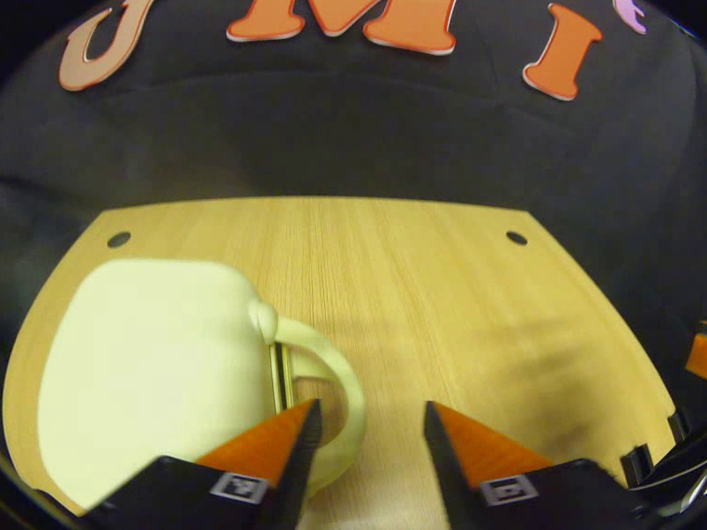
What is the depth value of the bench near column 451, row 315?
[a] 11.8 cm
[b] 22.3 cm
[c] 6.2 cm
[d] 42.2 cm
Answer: d
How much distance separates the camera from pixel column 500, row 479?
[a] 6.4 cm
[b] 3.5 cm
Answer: a
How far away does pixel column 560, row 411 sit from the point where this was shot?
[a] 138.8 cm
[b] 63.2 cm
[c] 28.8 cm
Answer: c
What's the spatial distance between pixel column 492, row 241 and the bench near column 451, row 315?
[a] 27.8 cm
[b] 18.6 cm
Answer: a
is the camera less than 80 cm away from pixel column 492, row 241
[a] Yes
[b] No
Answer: a
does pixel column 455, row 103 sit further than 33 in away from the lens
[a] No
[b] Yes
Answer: a
